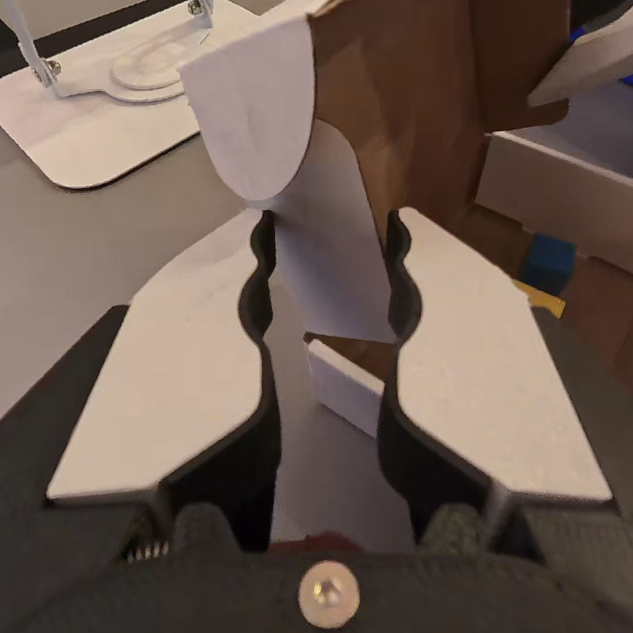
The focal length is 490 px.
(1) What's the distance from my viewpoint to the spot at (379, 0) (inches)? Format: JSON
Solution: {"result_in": 5.2}
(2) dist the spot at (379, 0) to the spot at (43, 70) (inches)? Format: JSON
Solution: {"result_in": 11.8}
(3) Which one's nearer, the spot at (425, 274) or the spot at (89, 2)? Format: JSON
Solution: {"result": "spot at (425, 274)"}
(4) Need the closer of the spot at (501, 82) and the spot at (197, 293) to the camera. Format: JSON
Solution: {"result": "spot at (197, 293)"}
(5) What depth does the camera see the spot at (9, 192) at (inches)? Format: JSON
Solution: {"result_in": 12.2}
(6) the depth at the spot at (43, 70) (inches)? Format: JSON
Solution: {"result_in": 13.0}
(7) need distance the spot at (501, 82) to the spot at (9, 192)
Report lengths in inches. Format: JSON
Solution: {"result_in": 11.7}
